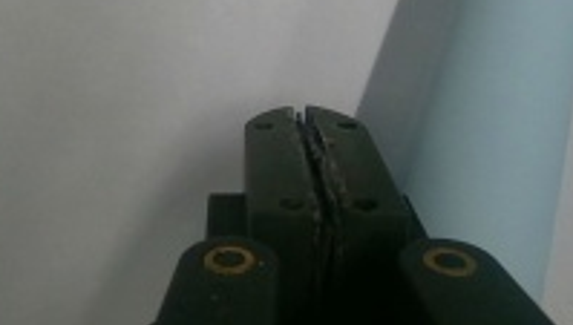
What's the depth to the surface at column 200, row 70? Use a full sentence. The surface at column 200, row 70 appears at a camera distance of 116 mm.
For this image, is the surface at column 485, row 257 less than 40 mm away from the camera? No
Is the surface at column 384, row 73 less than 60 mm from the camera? No
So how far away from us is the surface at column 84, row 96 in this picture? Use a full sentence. Along the camera's viewing axis, the surface at column 84, row 96 is 114 mm out.
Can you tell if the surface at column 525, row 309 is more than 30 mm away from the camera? Yes
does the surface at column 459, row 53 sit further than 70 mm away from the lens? Yes
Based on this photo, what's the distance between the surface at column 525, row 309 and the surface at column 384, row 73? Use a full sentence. The estimated distance from the surface at column 384, row 73 to the surface at column 525, row 309 is 64 mm.
